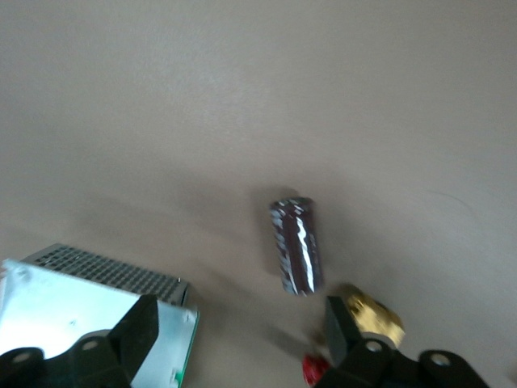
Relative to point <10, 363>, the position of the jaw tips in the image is higher.
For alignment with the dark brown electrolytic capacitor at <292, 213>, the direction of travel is right.
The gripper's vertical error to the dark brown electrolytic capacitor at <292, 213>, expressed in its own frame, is 4.8 cm up.
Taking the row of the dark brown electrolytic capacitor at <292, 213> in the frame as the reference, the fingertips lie below it.
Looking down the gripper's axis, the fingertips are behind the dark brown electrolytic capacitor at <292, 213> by 4.5 cm.
